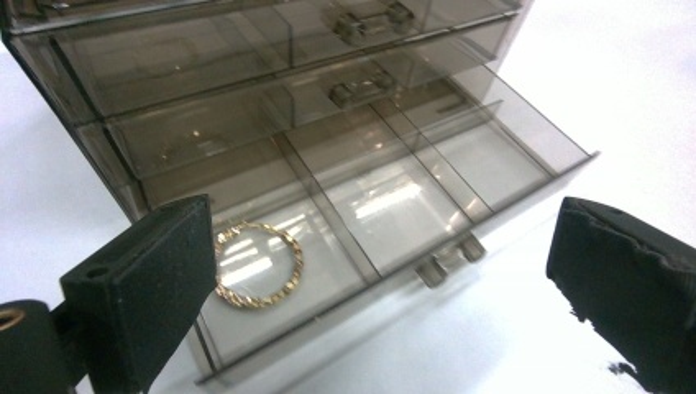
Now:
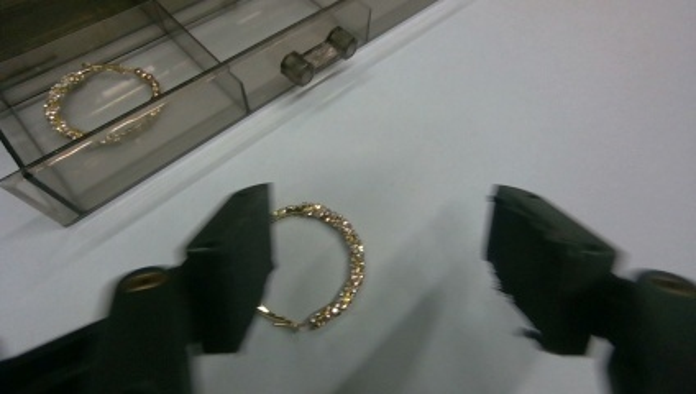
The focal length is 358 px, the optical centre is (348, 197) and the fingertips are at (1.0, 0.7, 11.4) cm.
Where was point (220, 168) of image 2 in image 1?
[350, 355]
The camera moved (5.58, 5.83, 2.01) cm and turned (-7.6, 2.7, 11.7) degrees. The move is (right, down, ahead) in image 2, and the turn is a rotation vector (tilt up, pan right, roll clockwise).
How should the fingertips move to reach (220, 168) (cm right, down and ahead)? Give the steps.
In image 1: (350, 355)
Lens distortion: small
With the camera's turn undone = (350, 355) rotated by (7.6, -2.7, -11.7) degrees = (359, 299)
Parallax in x = 359 − 220 = 139 px
Pixels from centre = 359 − 348 = 11 px
Depth = (focal length × move right − pixels from centre × move ahead) ÷ parallax = (358 × 5.58 − 11 × 2.01) ÷ 139 = (1997.64 − 22.11) ÷ 139 = 1975.53 ÷ 139 = 14.2 cm
Right of the camera = (x − centre x) × depth ÷ focal length = (220 − 348) × 14.2 ÷ 358 = -5.1 cm
Down from the camera = (y − centre y) × depth ÷ focal length = (168 − 197) × 14.2 ÷ 358 = -1.2 cm
From the fingertips = (right, down, depth) − fingertips = (-5.1, -1.2, 14.2) − (1.0, 0.7, 11.4) = (-6.1, -1.9, 2.8) cm
Is that point where the fingertips would close? no
